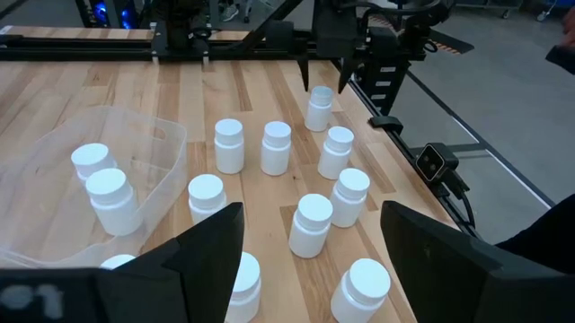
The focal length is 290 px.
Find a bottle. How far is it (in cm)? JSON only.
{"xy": [362, 290], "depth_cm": 23.9}
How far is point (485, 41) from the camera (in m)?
3.82
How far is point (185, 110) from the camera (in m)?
0.52
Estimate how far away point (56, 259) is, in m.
0.30
